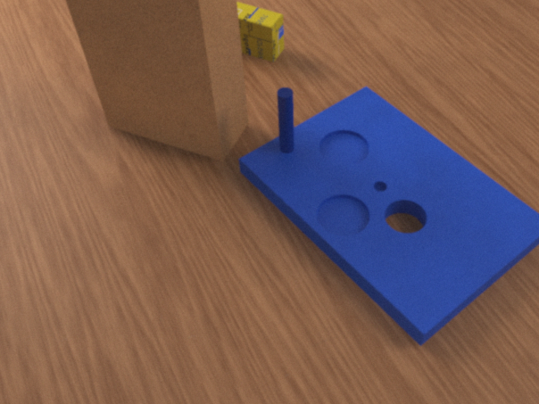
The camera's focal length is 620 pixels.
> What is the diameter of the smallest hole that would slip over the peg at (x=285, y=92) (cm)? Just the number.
1.1
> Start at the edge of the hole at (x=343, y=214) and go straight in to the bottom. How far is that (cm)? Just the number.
0.4
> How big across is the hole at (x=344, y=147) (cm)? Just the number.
3.8
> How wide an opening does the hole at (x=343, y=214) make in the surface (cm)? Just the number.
3.6
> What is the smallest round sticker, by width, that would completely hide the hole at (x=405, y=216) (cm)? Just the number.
2.9
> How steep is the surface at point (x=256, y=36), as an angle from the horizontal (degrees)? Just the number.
90
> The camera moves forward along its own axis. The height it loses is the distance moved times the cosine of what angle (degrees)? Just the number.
39
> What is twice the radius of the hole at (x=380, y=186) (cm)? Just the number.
1.0
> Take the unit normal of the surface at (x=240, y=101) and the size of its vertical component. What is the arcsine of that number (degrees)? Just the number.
0
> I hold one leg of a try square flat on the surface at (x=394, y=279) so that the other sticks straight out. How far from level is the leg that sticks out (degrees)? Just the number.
90
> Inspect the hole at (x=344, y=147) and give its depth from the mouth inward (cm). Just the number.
0.4
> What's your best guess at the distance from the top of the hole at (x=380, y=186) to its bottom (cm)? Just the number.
0.5
